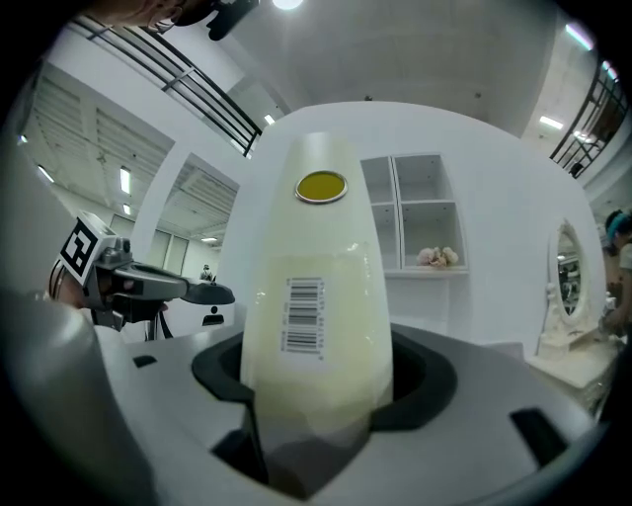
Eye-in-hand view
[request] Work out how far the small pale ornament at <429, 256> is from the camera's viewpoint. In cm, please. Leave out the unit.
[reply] 51.4
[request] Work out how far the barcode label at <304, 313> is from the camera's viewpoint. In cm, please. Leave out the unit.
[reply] 6.2
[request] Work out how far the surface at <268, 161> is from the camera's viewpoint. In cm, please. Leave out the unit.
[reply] 168.1
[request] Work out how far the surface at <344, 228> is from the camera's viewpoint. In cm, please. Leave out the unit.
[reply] 8.4
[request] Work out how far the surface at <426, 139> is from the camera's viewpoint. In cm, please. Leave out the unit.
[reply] 85.0
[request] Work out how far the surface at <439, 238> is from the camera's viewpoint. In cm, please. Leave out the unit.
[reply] 67.7
